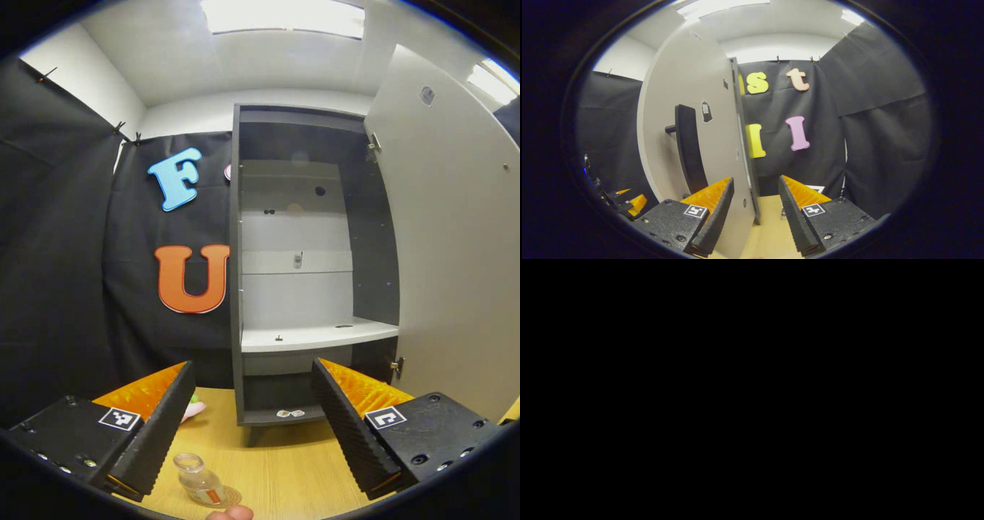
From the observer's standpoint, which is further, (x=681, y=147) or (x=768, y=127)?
(x=768, y=127)

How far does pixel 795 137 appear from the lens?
0.833 meters

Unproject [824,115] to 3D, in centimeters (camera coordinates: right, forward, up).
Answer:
(56.6, 82.6, 13.1)

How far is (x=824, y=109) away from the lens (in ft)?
2.710

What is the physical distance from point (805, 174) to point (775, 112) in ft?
2.000

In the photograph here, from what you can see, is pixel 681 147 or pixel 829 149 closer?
pixel 681 147

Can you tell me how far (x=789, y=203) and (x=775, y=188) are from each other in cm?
88.8

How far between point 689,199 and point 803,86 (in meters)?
1.040

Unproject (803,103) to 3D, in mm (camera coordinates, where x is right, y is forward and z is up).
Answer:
(397, 857, 237)

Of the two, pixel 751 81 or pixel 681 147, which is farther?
pixel 751 81

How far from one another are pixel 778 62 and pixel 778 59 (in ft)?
0.177

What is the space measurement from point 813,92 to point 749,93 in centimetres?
52.8

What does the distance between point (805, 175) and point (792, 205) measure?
89.8 cm

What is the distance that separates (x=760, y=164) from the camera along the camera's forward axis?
2.809 ft

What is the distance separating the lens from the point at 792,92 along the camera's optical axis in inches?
34.60

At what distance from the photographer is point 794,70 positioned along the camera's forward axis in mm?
894

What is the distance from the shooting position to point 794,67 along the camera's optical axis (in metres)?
0.903

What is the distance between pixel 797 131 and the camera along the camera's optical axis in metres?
0.835

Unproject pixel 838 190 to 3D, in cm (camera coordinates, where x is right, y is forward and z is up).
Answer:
(81.0, 76.7, -64.7)

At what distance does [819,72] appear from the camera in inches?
33.42

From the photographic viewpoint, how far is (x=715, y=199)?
9.3 centimetres
